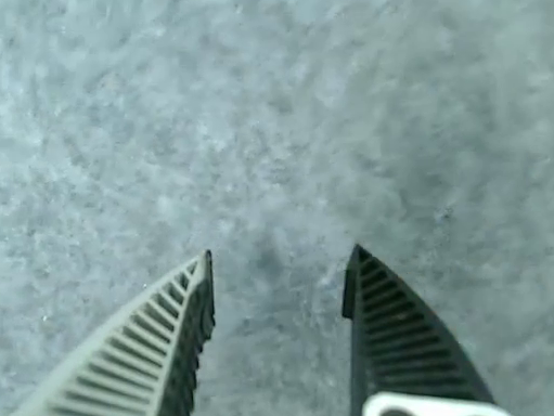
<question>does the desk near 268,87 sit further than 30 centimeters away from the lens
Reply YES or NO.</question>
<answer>NO</answer>
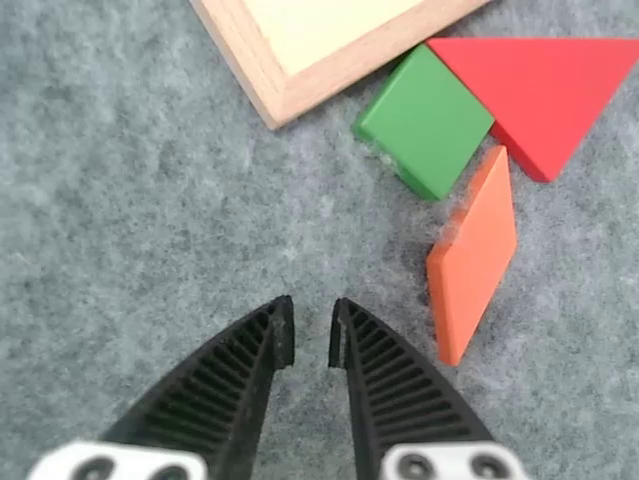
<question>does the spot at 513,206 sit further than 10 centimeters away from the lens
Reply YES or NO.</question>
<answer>YES</answer>
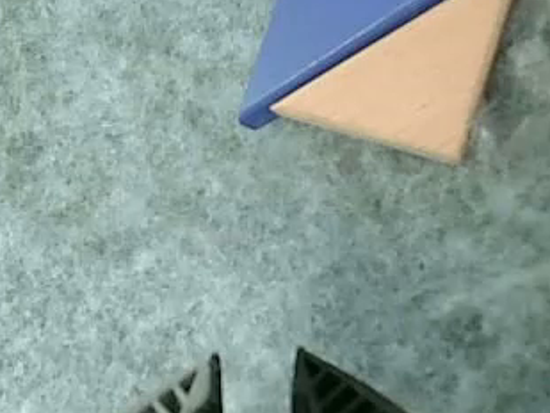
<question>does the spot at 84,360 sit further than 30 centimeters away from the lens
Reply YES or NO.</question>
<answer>NO</answer>
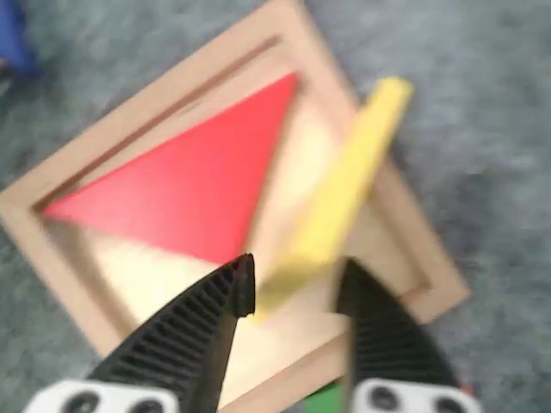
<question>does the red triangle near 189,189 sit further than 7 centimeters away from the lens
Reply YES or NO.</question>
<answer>YES</answer>
